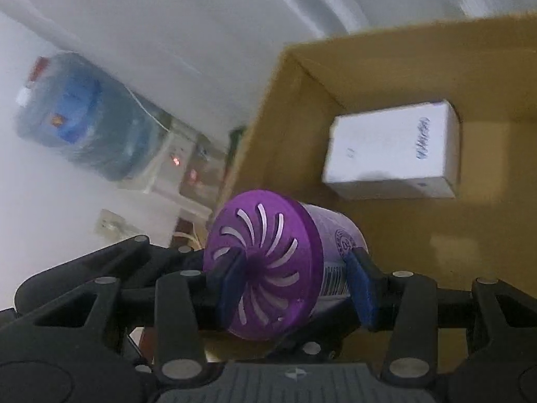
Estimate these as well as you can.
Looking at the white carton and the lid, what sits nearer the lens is the lid.
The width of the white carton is 0.069 m.
